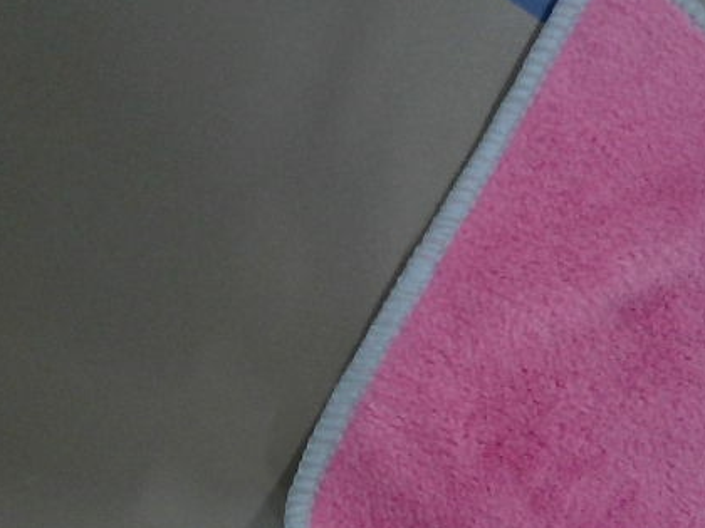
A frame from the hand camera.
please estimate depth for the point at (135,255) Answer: approximately 0.169 meters
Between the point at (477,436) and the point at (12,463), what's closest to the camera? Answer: the point at (12,463)
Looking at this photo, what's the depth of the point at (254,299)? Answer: approximately 0.176 meters
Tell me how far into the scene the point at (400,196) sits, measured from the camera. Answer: approximately 0.183 meters
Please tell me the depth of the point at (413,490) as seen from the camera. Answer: approximately 0.188 meters
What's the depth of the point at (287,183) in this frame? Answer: approximately 0.176 meters
